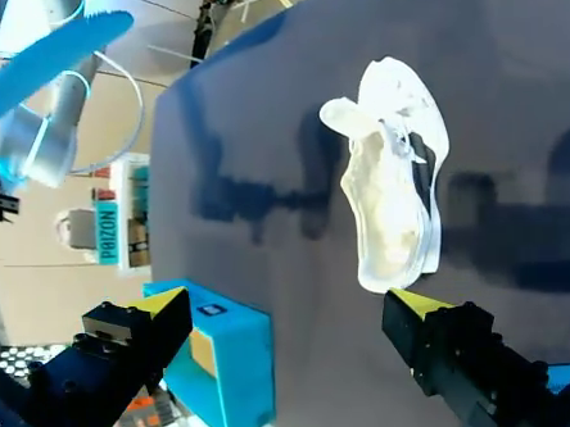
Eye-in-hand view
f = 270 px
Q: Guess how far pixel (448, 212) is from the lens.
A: 11.7 inches
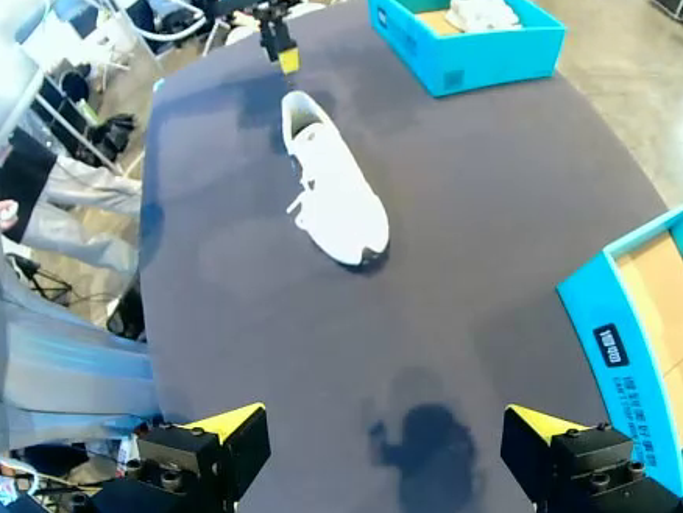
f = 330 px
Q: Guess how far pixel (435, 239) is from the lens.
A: 17.9 inches
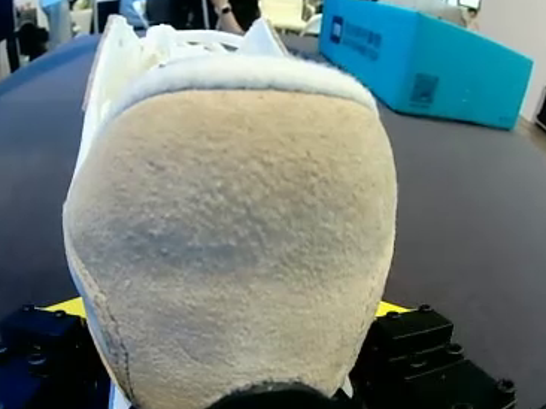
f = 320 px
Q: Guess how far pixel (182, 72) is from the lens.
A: 1.9 inches
